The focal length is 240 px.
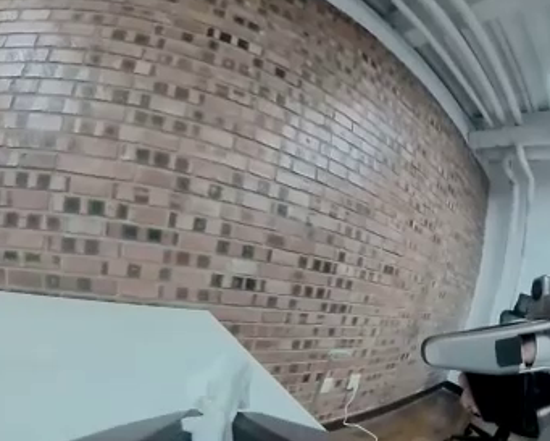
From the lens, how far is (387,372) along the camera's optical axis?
4.789 ft

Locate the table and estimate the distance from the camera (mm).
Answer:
(20, 372), 181 mm

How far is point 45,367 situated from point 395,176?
5.387 ft

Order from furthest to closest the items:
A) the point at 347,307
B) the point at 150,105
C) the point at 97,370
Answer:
the point at 347,307
the point at 150,105
the point at 97,370

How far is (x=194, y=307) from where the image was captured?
76.0 centimetres

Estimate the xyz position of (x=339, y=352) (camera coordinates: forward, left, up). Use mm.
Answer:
(1153, -363, -655)

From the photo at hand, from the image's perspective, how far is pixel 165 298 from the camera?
2.323 ft

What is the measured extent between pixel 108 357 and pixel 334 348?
1104 mm

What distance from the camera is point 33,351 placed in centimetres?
24.0

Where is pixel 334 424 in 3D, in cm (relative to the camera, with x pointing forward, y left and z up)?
(120.6, -45.4, -121.4)

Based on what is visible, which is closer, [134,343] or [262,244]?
[134,343]

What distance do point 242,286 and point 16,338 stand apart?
2.336 feet

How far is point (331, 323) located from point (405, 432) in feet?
3.974

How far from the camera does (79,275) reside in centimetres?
56.7

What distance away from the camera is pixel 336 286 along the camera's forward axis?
113.2 centimetres

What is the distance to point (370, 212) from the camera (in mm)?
1270

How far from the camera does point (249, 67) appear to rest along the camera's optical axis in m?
0.922

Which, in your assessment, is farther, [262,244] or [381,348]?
[381,348]
